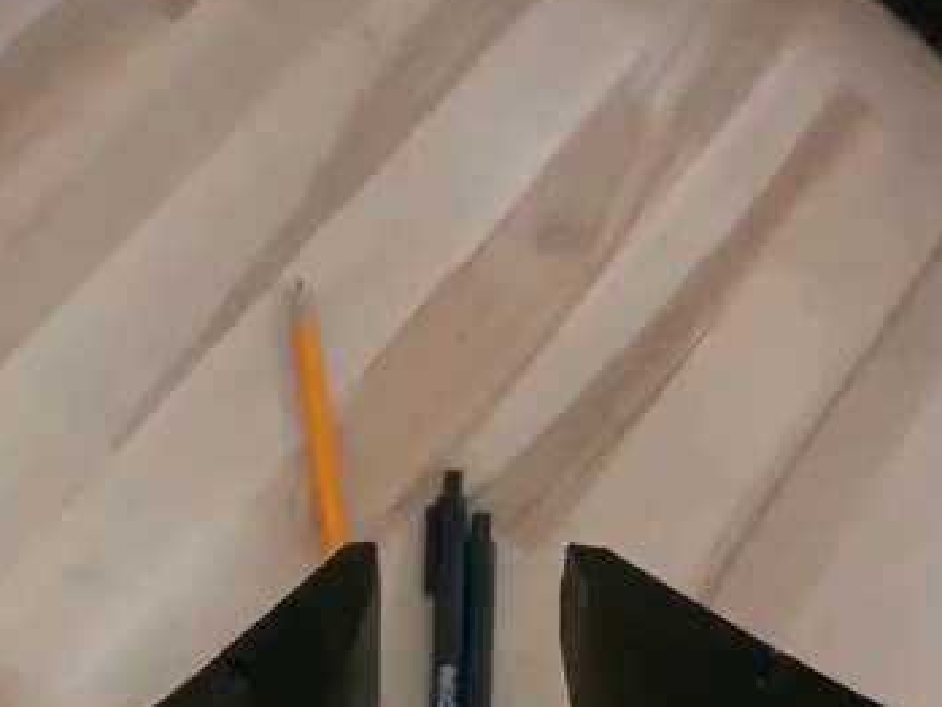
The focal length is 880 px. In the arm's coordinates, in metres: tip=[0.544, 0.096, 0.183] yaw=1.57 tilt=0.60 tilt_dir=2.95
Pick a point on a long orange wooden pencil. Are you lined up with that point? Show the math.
Long orange wooden pencil: at (322, 441)
Spot straight below the gripper: (362, 627)
Error right in the image ≈ -0.015 m
Error up in the image ≈ 0.060 m
Image right, in the arm's axes = (cos(yaw), sin(yaw)) = (cos(1.57), sin(1.57)) = (0.001, 1.000)
Image up, in the arm's axes = (-sin(yaw), cos(yaw)) = (-1.000, 0.001)
Move = error right · image right + error up · image up = -0.015 · (0.001, 1.000) + 0.060 · (-1.000, 0.001) = (-0.060, -0.015) m
Target = tip + move = (0.544, 0.096) + (-0.060, -0.015) = (0.484, 0.081) m
Distance to move = √((-0.060)² + (-0.015)²) = 0.062 m
Lined up (within 0.02 m)? 0.062 ≥ 0.02, so no
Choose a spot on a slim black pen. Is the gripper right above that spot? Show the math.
Slim black pen: at (454, 689)
Spot straight below the gripper: (362, 627)
Error right in the image ≈ 0.029 m
Error up in the image ≈ -0.019 m
Image right, in the arm's axes = (cos(yaw), sin(yaw)) = (cos(1.57), sin(1.57)) = (0.001, 1.000)
Image up, in the arm's axes = (-sin(yaw), cos(yaw)) = (-1.000, 0.001)
Move = error right · image right + error up · image up = 0.029 · (0.001, 1.000) + (-0.019) · (-1.000, 0.001) = (0.019, 0.029) m
Target = tip + move = (0.544, 0.096) + (0.019, 0.029) = (0.563, 0.125) m
Distance to move = √(0.019² + 0.029²) = 0.035 m
Lined up (within 0.02 m)? 0.035 ≥ 0.02, so no
